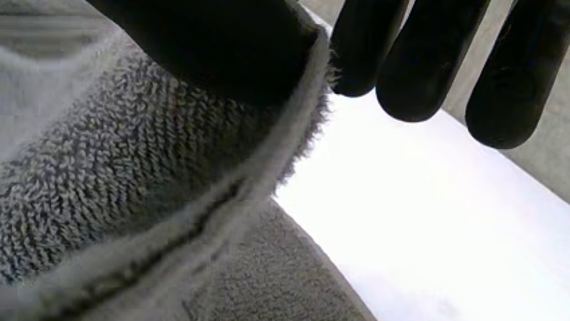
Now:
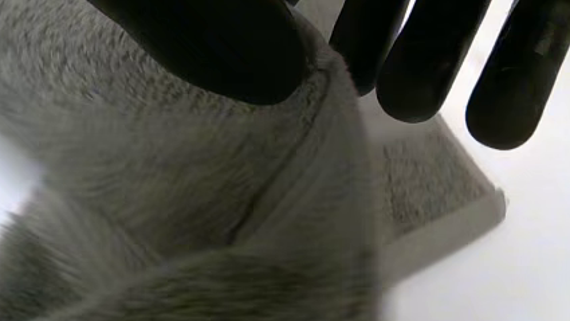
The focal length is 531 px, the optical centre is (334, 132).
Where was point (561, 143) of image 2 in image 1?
out of view
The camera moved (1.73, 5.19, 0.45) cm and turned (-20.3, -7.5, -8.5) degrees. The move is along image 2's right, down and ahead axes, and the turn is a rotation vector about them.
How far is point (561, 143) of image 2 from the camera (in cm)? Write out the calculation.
Match in image 1: out of view, so can't triangulate
Estimated depth: about 38.6 cm
